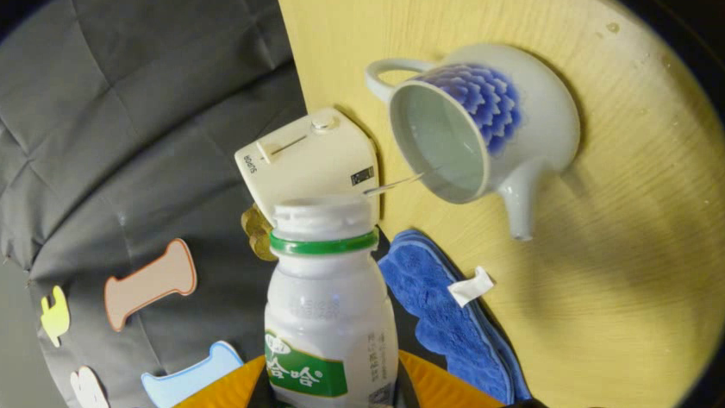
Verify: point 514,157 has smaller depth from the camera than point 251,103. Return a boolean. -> true
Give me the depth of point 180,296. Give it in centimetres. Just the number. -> 46.0
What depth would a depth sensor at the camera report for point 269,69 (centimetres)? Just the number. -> 45.6
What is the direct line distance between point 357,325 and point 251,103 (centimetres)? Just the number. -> 49.4
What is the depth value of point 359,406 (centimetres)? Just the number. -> 8.4
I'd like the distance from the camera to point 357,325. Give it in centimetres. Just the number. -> 8.7
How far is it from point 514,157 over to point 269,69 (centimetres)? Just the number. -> 51.0
